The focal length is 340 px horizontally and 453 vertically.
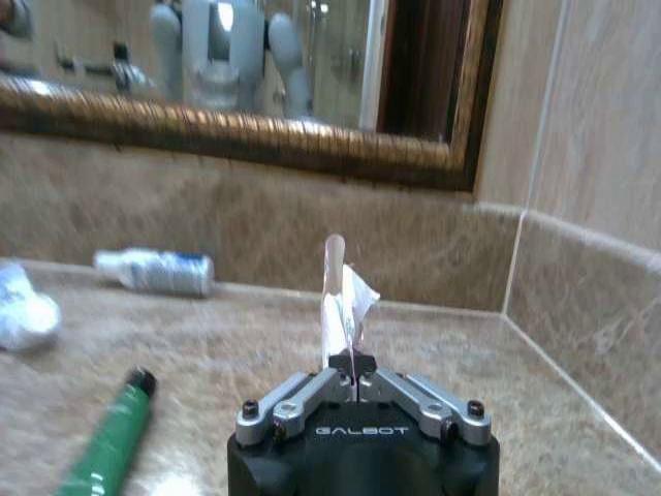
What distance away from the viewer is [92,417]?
0.822 feet

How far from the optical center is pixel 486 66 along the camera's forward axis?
44.0cm

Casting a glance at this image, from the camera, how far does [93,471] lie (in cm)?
19.1

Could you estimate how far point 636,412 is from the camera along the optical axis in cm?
29.7

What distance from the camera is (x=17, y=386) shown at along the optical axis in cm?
26.7

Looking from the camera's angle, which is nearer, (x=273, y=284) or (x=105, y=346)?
(x=105, y=346)

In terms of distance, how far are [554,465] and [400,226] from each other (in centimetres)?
27.4

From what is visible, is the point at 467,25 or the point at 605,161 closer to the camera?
the point at 605,161

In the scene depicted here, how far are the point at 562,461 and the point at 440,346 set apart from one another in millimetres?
154

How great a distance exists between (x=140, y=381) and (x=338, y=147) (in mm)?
298

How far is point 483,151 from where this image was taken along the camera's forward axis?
0.471 meters

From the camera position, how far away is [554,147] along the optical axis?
44.4 centimetres

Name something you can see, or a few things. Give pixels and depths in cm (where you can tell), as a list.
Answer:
- stick (336, 289)
- green lighter (108, 439): 21.0 cm

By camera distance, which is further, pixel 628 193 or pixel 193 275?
pixel 193 275

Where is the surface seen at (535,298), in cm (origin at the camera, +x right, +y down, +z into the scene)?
(26.6, 4.3, 44.0)

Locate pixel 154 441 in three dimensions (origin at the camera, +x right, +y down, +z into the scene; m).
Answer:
(-0.129, 0.101, 0.240)

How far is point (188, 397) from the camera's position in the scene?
0.925ft

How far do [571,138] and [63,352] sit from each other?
58.4 cm
